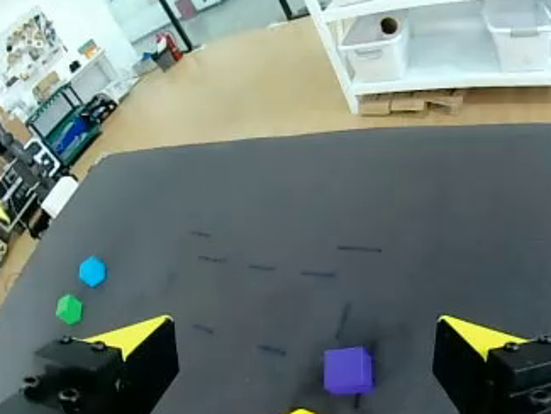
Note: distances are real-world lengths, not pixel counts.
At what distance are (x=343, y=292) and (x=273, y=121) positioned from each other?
6.226 feet

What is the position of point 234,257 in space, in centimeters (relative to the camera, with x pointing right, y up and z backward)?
(-4.7, -5.8, -41.1)

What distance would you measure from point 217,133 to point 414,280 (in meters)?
2.207

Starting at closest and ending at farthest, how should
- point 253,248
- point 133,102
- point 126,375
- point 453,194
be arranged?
point 126,375, point 453,194, point 253,248, point 133,102

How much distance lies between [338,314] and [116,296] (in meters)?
0.336

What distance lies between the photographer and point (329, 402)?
0.820 ft

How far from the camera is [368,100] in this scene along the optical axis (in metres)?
1.734

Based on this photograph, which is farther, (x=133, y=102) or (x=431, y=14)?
(x=133, y=102)

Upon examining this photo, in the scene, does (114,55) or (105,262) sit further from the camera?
(114,55)

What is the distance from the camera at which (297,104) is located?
213.6cm

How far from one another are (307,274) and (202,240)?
171 mm

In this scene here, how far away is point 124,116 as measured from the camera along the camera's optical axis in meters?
3.916

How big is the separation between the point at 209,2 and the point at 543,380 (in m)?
4.213

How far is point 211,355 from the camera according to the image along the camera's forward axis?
1.094ft

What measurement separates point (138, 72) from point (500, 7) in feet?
14.781

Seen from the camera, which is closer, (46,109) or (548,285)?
(548,285)

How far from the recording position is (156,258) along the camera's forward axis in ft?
1.587

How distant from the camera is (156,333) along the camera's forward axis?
0.333 feet

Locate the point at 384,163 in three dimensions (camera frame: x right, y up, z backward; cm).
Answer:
(12.4, 5.0, -39.6)

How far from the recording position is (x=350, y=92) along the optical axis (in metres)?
1.675

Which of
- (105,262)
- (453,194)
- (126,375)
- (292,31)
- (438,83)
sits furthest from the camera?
(292,31)

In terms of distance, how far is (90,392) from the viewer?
68 millimetres

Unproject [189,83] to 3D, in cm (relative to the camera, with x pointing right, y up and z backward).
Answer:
(-91.8, 125.9, -349.6)
